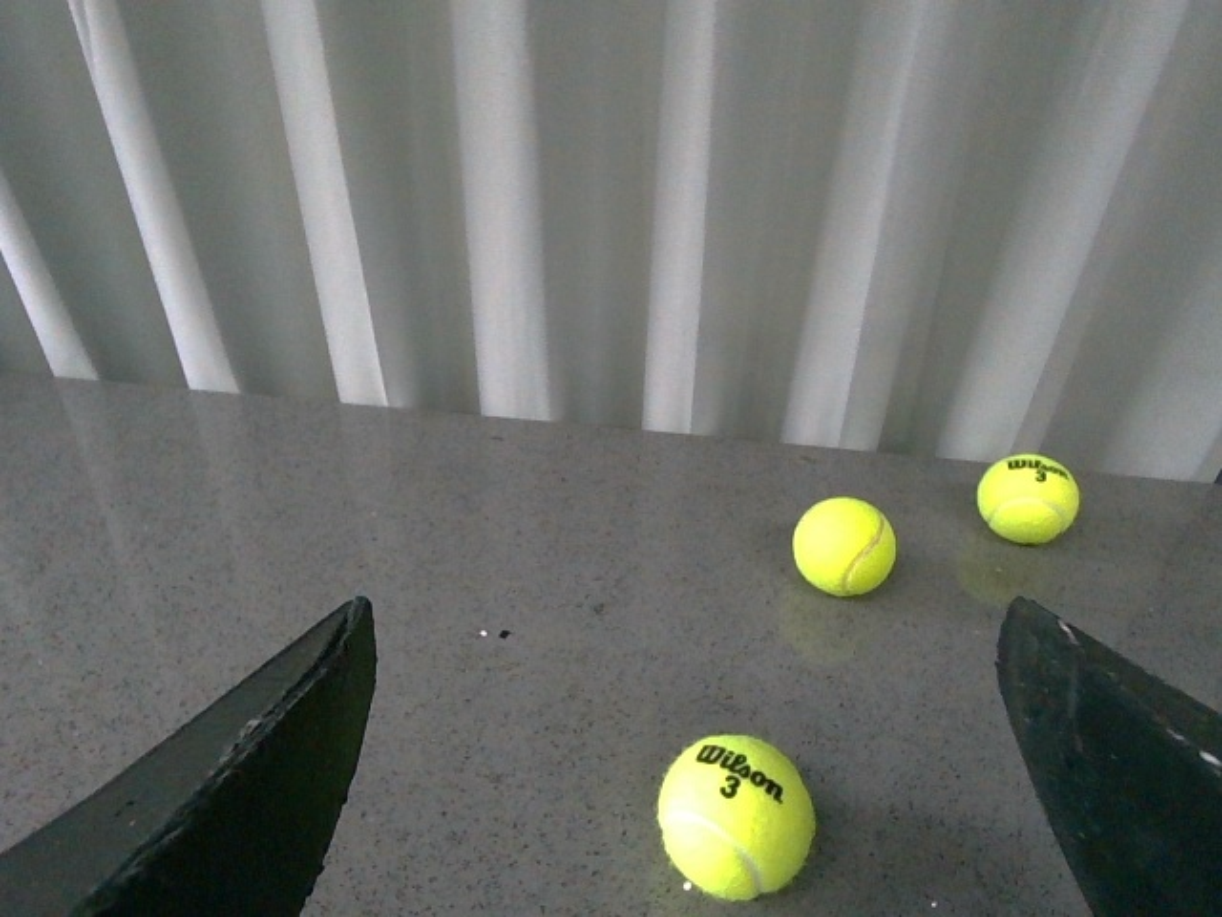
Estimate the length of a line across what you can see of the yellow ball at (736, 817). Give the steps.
Physical size ≈ 7.0 cm
Opposite edges: (657, 817), (816, 817)
Size in the image = 816 − 657 = 159 px
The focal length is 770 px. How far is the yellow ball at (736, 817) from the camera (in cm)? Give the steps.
Depth = focal length × physical size / size in the image = 770 × 7.0 / 159 = 33.9 cm
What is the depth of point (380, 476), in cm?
64.5
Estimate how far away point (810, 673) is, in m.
0.465
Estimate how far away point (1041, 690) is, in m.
0.091
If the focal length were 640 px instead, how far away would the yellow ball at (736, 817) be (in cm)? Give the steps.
Depth = focal length × physical size / size in the image = 640 × 7.0 / 159 = 28.2 cm
